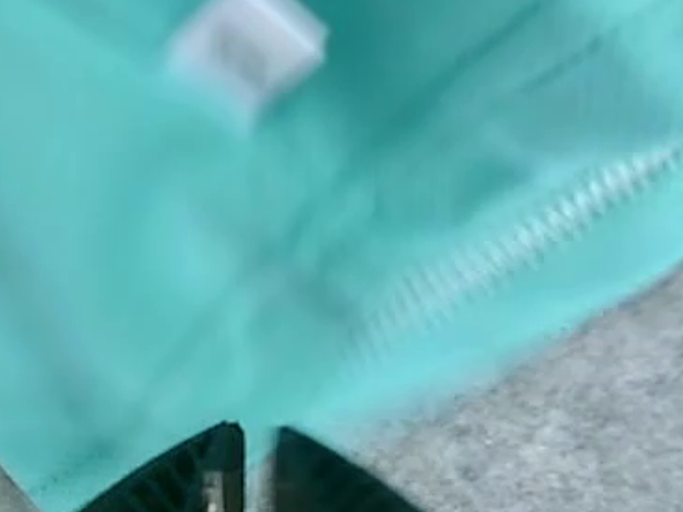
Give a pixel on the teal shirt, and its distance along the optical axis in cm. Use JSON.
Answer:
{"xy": [301, 210], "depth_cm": 13.8}

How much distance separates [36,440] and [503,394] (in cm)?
8.5

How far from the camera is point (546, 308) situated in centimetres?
14.2

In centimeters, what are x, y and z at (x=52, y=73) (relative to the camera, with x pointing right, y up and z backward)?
(-4.5, 2.8, -13.1)

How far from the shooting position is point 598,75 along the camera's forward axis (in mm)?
131

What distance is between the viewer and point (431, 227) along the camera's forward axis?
0.445ft

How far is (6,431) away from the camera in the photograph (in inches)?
5.72

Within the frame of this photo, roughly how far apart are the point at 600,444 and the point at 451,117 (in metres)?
0.071

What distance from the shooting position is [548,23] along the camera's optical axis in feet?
0.430

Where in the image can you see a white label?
(245, 38)

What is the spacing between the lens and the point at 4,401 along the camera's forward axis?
144 millimetres

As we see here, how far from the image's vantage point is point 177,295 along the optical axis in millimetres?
139

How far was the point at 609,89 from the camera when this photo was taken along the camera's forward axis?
13.1 centimetres

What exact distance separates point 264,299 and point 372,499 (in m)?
0.044

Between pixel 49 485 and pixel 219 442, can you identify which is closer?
pixel 219 442

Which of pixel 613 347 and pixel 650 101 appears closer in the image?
pixel 650 101

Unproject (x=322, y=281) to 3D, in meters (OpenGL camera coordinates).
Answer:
(-0.003, -0.004, -0.139)
